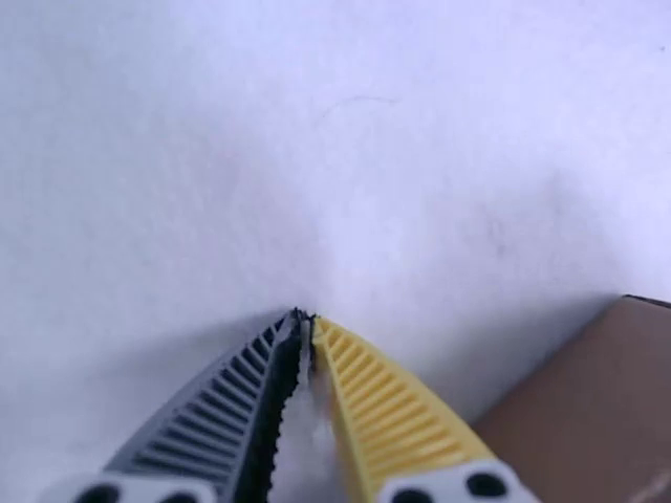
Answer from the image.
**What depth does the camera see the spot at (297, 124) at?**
Roughly 13.3 cm from the viewpoint.

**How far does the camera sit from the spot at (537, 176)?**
The camera is 14.5 cm from the spot at (537, 176).

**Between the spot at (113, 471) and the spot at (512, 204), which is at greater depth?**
The spot at (512, 204) is further.

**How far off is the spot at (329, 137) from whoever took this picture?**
Around 13.5 cm.

